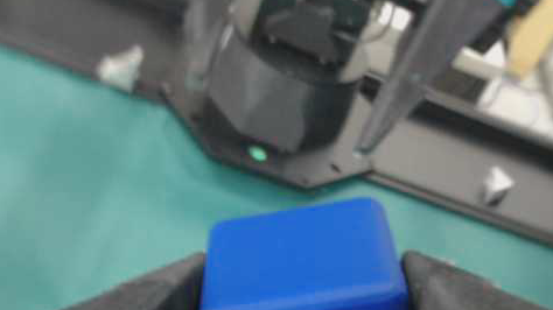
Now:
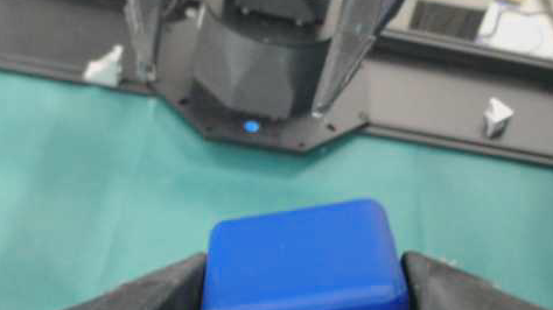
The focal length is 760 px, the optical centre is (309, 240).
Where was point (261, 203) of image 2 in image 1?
hidden
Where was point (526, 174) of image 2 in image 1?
[518, 246]
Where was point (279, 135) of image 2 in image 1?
[284, 168]
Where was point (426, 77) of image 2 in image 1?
[433, 135]
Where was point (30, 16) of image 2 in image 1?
[53, 6]
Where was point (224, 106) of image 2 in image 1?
[234, 129]
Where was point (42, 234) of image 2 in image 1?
[32, 227]
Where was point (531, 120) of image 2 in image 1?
[528, 194]
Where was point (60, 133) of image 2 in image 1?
[65, 127]
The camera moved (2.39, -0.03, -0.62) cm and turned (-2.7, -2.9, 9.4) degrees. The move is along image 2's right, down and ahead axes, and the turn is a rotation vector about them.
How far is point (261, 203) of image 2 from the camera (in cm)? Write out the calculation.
In image 1: hidden, so can't triangulate
Estimated depth: about 60.3 cm
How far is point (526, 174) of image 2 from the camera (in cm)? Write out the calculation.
In image 1: (518, 246)
Lens distortion: small
Corrected for the turn = (518, 246) rotated by (2.7, 2.9, -9.4) degrees = (555, 172)
Shift in x = 555 - 526 = 29 px
Pixels from centre = 555 - 309 = 246 px
Depth = (focal length * move right - pixels from centre * move ahead) / shift = (760 * 2.39 - 246 * (-0.62)) / 29 = (1816.4 - (-152.52)) / 29 = 1968.92 / 29 = 67.9 cm
